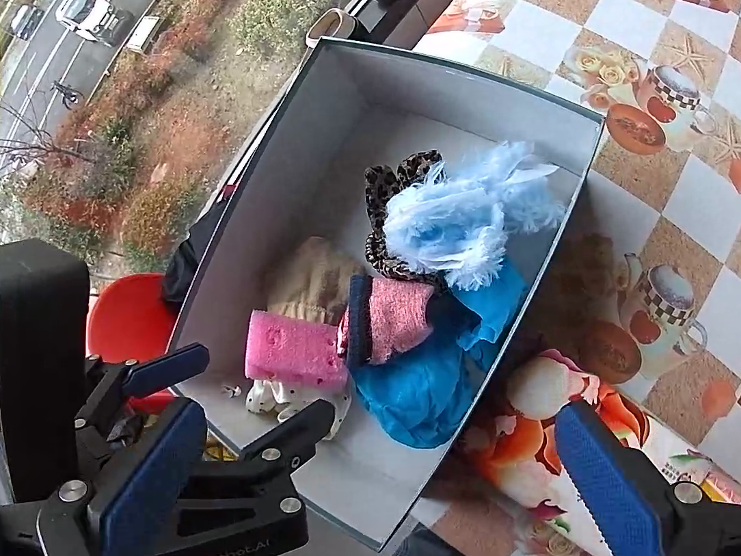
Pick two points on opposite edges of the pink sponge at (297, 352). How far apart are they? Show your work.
Real size ≈ 4.5 cm
Edge pixels: (292, 383), (303, 320)
Size in pixels = sqrt((303 - 292)^2 + (383 - 320)^2) = 64 px
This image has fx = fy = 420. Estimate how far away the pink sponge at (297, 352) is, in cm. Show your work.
Distance = focal length * real size / size in pixels = 420 * 4.5 / 64 = 29.5 cm
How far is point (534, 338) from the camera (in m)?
0.24
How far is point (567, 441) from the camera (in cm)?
10.1
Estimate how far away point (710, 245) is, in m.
0.25
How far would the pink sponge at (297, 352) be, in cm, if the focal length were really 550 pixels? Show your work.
Distance = focal length * real size / size in pixels = 550 * 4.5 / 64 = 38.7 cm
